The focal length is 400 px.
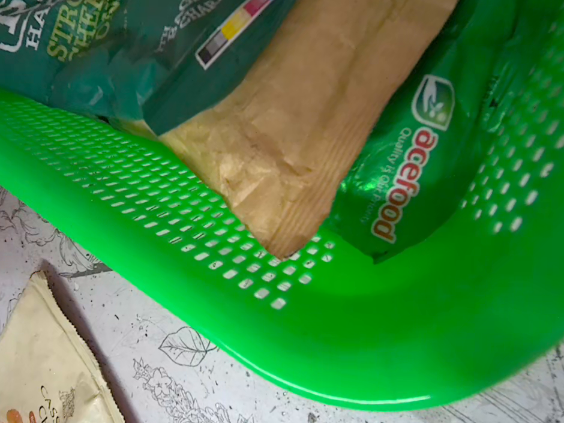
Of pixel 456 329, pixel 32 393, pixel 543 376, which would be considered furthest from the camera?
pixel 32 393

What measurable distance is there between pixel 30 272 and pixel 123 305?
118mm

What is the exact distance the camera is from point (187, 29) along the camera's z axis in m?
0.151

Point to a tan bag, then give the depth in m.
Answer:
(348, 77), 0.162 m

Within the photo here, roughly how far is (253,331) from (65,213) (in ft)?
0.328

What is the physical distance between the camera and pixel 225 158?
16.9cm

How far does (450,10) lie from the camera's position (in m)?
0.161

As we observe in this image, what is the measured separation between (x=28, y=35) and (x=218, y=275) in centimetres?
19.1

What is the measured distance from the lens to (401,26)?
16.2 cm

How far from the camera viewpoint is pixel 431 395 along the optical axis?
0.118 metres

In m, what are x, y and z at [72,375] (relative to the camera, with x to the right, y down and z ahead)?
(-0.177, 0.130, 0.309)

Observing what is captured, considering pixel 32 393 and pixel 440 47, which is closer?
pixel 440 47

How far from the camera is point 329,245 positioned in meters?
0.191

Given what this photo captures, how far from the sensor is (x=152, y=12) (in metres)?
0.171

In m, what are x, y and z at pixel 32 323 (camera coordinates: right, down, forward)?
(-0.221, 0.092, 0.317)

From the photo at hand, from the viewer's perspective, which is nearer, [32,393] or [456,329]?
[456,329]

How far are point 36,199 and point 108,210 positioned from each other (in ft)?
0.133

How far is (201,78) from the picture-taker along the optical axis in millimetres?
146
